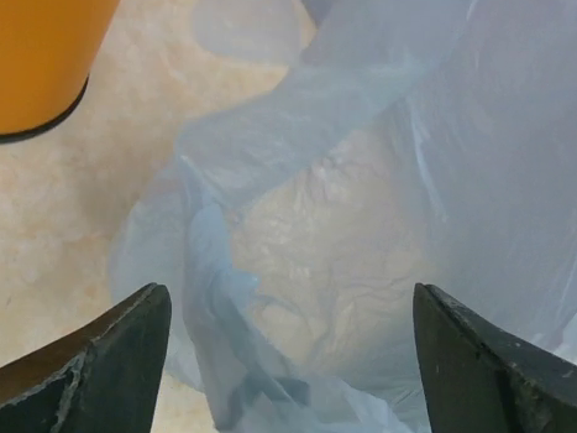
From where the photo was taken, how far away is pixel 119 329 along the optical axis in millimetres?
110

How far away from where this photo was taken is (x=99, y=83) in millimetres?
607

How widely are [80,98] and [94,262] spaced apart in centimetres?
18.6

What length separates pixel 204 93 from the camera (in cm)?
68.8

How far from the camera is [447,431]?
4.58 inches

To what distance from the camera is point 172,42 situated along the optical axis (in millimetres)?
691

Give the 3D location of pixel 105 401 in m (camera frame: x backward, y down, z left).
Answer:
(-0.100, 0.035, 0.035)

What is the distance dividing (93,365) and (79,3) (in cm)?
37.2

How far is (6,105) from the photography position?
0.47m

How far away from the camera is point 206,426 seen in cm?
52.5

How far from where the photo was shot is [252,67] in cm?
75.3

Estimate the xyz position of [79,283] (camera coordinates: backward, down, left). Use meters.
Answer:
(-0.511, 0.065, 0.200)

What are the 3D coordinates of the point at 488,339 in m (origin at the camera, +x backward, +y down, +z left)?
(-0.105, 0.024, -0.040)

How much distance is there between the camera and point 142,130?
61.6 centimetres

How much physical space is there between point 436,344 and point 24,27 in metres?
0.39

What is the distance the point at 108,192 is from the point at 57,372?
503 millimetres

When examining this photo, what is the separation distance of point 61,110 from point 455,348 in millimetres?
528
